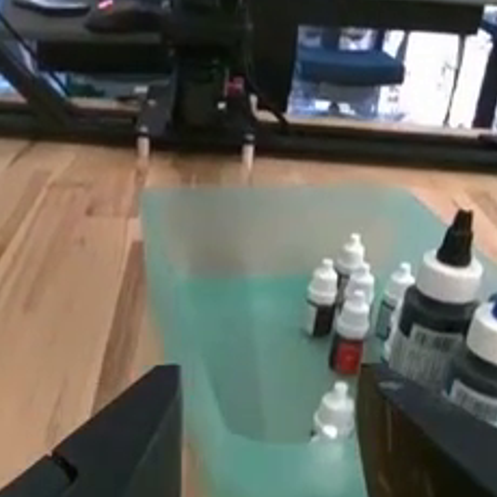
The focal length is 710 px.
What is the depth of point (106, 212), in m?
0.578
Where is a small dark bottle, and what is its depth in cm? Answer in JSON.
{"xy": [437, 305], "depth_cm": 31.6}
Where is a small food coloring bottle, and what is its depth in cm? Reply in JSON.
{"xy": [320, 299], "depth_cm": 42.0}
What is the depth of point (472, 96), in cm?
323.6
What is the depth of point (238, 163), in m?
0.709
